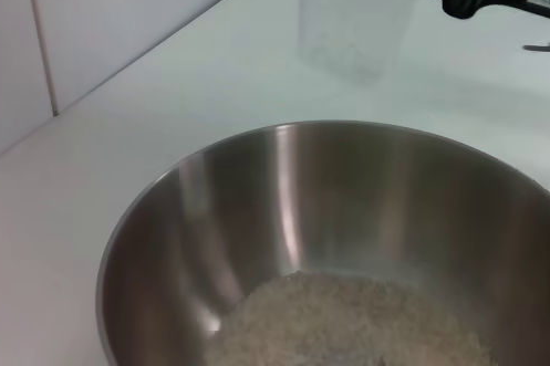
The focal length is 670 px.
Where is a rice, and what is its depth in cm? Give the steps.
Pixel: (352, 322)
Edge pixels: (226, 320), (457, 320)
Span in pixels = 457 − 226 = 231 px
Physical span ≈ 12.5 cm
Depth = focal length × physical span ÷ span in pixels = 670 × 12.5 ÷ 231 = 36.3 cm
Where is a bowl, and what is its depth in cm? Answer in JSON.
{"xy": [297, 201], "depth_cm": 40.1}
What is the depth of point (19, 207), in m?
0.46
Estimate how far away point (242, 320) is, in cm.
37.0
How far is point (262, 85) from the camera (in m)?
0.60
